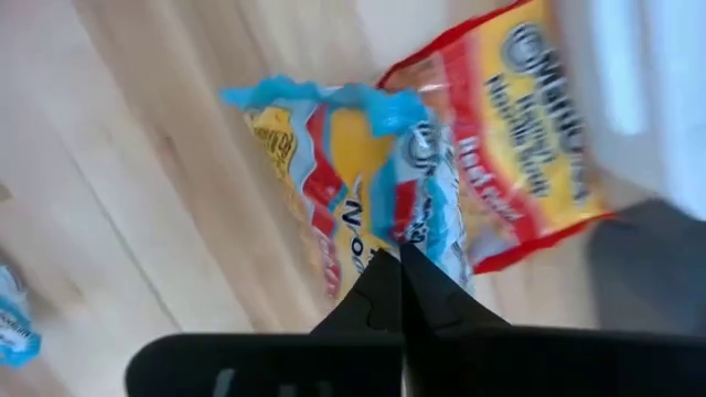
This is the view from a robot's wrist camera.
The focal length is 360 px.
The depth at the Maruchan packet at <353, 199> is 4.7 in.
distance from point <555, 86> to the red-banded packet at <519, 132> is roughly 1.1 in
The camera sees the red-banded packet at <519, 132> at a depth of 6.9 in.
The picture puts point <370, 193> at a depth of 4.5 in.
